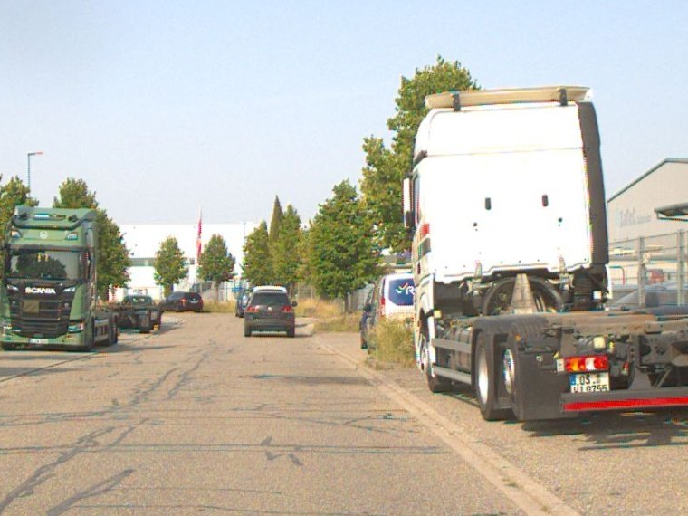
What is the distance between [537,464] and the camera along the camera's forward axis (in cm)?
1212

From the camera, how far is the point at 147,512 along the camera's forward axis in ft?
31.1

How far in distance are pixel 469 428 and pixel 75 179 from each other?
50.8 metres

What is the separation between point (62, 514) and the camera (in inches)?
372

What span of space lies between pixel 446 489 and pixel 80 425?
614 centimetres

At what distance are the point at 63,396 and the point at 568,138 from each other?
787cm

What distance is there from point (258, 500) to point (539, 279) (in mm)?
10456

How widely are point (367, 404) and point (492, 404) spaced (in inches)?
127

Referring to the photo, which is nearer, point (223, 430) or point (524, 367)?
point (524, 367)

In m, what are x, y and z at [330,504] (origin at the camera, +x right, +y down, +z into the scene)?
(-0.09, 1.60, 9.94)

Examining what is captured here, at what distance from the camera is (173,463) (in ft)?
39.7

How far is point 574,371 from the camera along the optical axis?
12753mm

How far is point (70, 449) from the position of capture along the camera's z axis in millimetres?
13328

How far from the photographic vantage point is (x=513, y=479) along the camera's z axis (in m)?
11.4

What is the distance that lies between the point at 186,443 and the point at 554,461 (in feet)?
11.7

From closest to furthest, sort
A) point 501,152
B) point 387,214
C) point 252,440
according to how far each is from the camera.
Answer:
point 252,440
point 501,152
point 387,214

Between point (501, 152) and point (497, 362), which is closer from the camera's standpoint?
point (497, 362)

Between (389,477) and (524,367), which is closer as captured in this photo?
(389,477)

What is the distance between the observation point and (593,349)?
1292 cm

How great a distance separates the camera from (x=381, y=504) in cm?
1004

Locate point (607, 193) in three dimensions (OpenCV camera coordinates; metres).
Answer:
(3.59, -0.84, 20.07)

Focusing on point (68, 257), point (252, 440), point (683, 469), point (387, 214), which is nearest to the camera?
point (683, 469)

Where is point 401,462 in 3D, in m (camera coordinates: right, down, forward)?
(0.48, 1.65, 12.38)
